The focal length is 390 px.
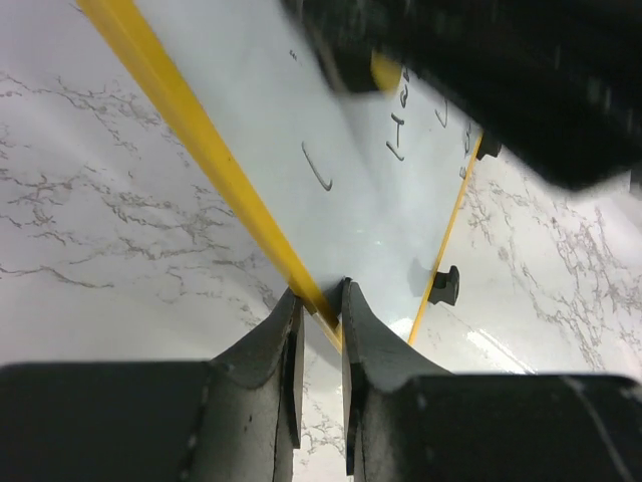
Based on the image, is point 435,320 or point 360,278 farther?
point 435,320

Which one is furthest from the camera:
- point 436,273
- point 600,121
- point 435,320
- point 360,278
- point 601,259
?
point 601,259

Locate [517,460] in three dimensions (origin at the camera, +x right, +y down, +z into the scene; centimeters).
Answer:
(1.5, 1.7, 3.0)

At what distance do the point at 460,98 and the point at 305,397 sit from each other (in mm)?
182

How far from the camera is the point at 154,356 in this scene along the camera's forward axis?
7.37 inches

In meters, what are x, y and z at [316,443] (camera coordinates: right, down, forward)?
(-0.006, 0.111, 0.217)

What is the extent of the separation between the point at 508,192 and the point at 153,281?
12.31 inches

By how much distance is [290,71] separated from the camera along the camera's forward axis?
10.4 cm

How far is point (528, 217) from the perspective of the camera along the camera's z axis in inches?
14.61

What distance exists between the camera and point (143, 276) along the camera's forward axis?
0.193 meters

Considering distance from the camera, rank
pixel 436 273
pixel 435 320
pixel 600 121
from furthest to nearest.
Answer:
1. pixel 435 320
2. pixel 436 273
3. pixel 600 121

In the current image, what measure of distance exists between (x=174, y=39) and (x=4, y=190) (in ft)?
0.496

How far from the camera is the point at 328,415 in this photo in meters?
0.225

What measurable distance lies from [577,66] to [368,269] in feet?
0.351

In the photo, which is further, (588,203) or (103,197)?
(588,203)

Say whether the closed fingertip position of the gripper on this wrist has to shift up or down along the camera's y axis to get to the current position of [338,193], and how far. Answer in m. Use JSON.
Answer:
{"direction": "up", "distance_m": 0.035}

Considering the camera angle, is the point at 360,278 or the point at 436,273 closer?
the point at 360,278

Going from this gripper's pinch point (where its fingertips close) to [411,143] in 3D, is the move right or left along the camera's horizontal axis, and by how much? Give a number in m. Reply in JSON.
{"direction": "right", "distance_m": 0.041}

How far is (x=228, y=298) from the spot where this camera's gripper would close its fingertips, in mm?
82

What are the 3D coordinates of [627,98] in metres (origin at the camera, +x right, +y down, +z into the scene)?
(0.056, -0.027, 0.073)

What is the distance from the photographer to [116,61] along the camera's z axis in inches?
8.29

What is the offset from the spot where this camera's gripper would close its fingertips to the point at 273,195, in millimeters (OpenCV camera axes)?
(-13, -31, -44)

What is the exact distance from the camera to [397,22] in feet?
0.255

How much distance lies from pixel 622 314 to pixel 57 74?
20.84 inches

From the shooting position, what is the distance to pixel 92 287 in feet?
0.594

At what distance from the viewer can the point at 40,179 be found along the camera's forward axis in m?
0.180

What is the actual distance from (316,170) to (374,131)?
0.132 feet
